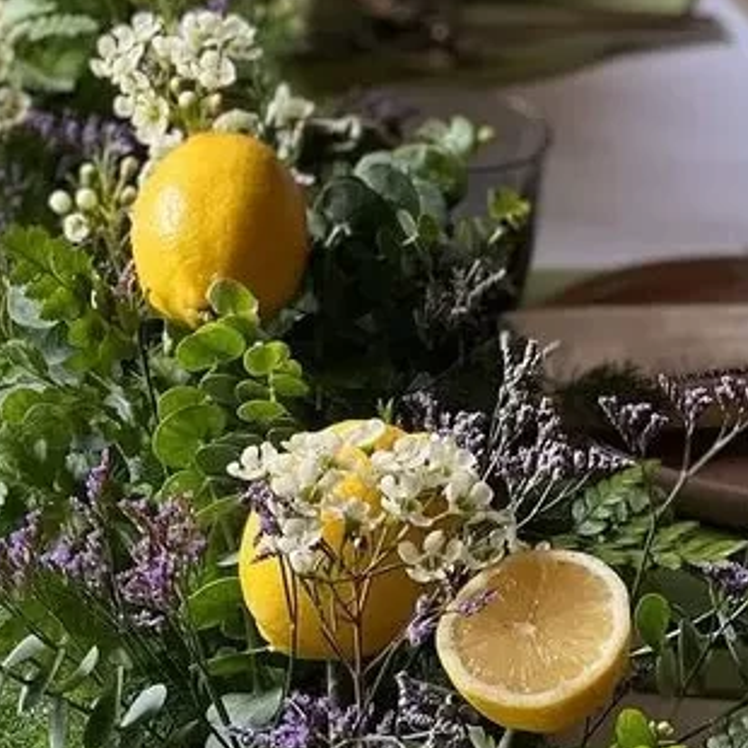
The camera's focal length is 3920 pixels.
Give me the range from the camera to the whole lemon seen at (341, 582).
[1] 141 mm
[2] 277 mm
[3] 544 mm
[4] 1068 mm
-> [4]
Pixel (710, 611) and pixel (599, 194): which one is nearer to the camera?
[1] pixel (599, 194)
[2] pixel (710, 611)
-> [2]
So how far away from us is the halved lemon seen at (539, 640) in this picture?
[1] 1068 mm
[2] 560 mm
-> [1]
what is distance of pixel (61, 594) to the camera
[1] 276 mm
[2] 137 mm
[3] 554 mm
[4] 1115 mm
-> [4]
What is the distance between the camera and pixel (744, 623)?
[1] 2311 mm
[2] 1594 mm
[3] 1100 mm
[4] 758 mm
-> [3]
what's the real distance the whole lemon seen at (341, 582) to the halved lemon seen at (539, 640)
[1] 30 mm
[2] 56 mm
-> [2]
